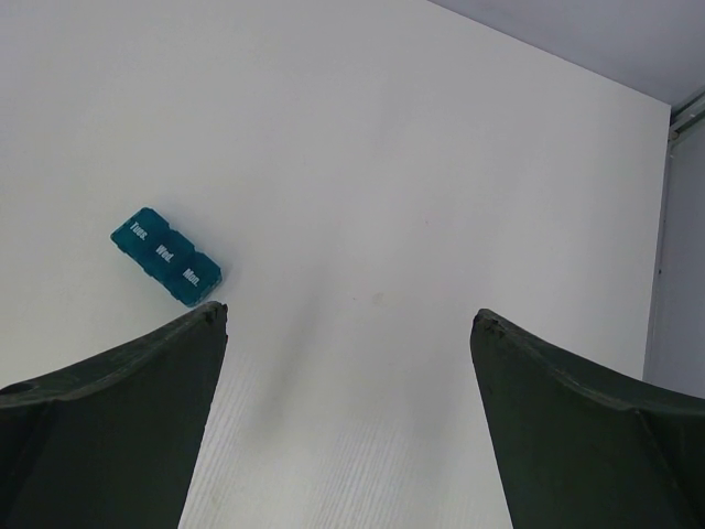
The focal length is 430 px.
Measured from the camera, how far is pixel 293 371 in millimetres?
349

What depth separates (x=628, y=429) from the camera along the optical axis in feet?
0.201

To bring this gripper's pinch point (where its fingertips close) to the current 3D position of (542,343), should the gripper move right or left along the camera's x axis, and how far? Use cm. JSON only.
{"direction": "right", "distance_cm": 5.0}

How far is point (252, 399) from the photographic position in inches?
13.30

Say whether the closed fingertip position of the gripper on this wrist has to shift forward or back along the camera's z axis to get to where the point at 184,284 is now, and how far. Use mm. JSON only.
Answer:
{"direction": "forward", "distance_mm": 186}

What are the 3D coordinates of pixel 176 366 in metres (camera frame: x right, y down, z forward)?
(-0.046, 0.026, 0.111)

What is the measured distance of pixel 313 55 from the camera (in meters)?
0.453

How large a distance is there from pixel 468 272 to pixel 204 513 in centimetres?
29.1

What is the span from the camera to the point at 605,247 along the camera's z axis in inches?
17.29

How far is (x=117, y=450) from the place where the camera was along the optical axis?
8.4cm

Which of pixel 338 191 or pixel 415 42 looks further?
pixel 415 42

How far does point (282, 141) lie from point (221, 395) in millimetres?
236

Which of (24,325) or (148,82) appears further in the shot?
(148,82)

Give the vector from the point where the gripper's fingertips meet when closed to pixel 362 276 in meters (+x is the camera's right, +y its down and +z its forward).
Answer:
(0.011, -0.007, 0.236)

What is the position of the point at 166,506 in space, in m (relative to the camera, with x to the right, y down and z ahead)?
(-0.046, 0.060, 0.106)

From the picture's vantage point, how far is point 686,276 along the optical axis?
44.3 cm

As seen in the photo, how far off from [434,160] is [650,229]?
24.6cm

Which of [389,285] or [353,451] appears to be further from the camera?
[389,285]

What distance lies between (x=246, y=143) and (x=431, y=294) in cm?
22.4

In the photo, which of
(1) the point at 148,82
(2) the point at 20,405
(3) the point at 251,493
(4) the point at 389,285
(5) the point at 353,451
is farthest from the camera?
(1) the point at 148,82

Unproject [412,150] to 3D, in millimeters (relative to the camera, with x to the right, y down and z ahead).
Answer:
(59, -115, 436)

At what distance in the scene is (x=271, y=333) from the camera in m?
0.356

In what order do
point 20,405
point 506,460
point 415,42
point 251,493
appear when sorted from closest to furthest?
point 20,405
point 506,460
point 251,493
point 415,42

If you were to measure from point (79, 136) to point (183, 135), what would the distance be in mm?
89

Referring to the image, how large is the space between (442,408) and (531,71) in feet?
1.298

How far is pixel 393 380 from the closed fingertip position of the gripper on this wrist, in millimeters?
228

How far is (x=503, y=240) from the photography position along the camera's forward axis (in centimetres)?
42.1
